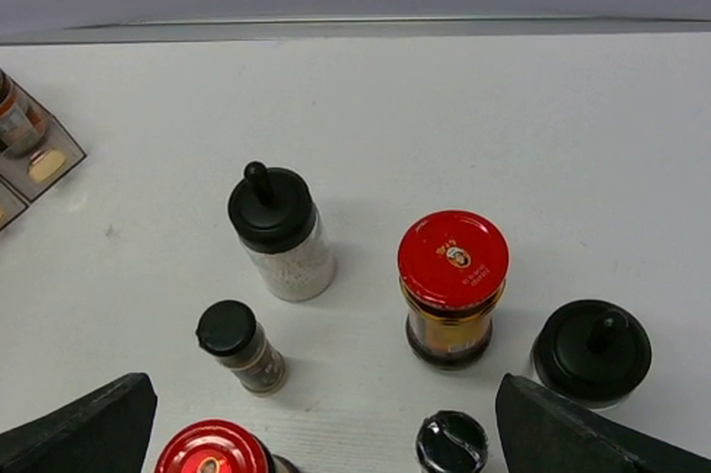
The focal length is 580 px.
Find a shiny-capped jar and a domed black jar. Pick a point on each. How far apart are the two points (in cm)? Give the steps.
Shiny-capped jar: at (452, 450), depth ≈ 32.3 cm
Domed black jar: at (592, 348), depth ≈ 32.5 cm
Gap across the image ≈ 9.9 cm
Depth gap = 32.5 - 32.3 = 0.2 cm
Distance = sqrt(gap across the image^2 + depth gap^2) = sqrt(9.9^2 + 0.2^2) = 9.9 cm
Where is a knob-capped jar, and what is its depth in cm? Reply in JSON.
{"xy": [276, 226], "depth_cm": 40.5}
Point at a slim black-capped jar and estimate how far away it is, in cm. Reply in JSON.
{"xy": [239, 342], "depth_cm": 37.6}
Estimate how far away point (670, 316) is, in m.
0.44
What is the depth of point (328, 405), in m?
0.46
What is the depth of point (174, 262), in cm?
53.6
